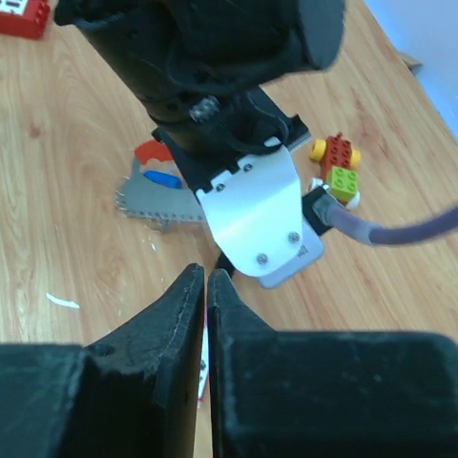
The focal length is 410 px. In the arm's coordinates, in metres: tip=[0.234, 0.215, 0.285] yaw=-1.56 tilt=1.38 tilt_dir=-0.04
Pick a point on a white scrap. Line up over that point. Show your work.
White scrap: pixel (64, 302)
Spot straight below the gripper: (145, 379)
Offset right in the picture: about -0.084 m
Offset up in the picture: about 0.068 m
Picture right, in the arm's axes = (cos(yaw), sin(yaw)) = (cos(-1.56), sin(-1.56)) = (0.011, -1.000)
Picture up, in the arm's axes = (-sin(yaw), cos(yaw)) = (1.000, 0.011)
Move = offset right * picture right + offset up * picture up = -0.084 * (0.011, -1.000) + 0.068 * (1.000, 0.011) = (0.067, 0.085) m
Goal = tip + move = (0.234, 0.215) + (0.067, 0.085) = (0.301, 0.300) m
Length of the move = sqrt(0.067^2 + 0.085^2) = 0.108 m
Lined up already (within 0.02 m)? 0.108 >= 0.02, so no
